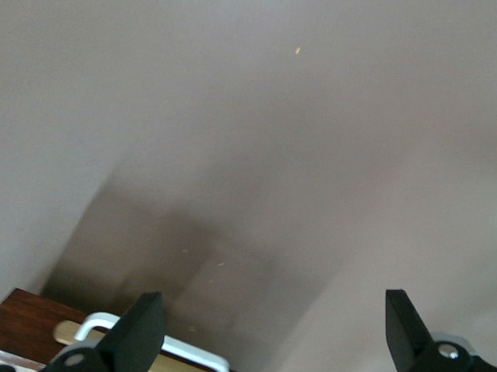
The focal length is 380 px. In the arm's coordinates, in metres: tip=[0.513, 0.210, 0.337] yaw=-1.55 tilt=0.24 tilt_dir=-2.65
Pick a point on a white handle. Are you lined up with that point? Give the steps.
White handle: pixel (99, 319)
Spot straight below the gripper: (260, 123)
Offset right in the picture ~ -0.173 m
Offset up in the picture ~ -0.166 m
Picture right, in the arm's axes = (cos(yaw), sin(yaw)) = (cos(-1.55), sin(-1.55)) = (0.021, -1.000)
Picture up, in the arm's axes = (-sin(yaw), cos(yaw)) = (1.000, 0.021)
Move = offset right * picture right + offset up * picture up = -0.173 * (0.021, -1.000) + (-0.166) * (1.000, 0.021) = (-0.170, 0.170) m
Goal = tip + move = (0.513, 0.210) + (-0.170, 0.170) = (0.343, 0.380) m
Length of the move = sqrt((-0.170)**2 + 0.170**2) = 0.240 m
Lined up (within 0.02 m)? 0.240 >= 0.02, so no
